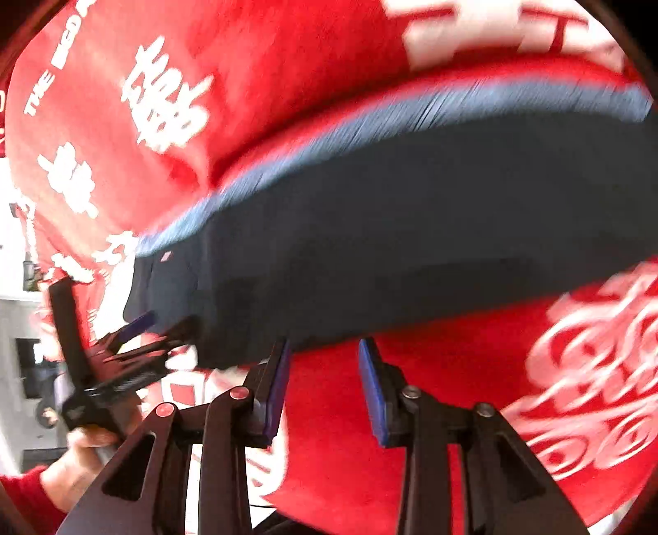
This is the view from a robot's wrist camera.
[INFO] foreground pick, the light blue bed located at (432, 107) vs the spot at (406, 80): Not in view.
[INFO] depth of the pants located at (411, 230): 151 millimeters.
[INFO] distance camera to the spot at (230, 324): 234 millimeters.
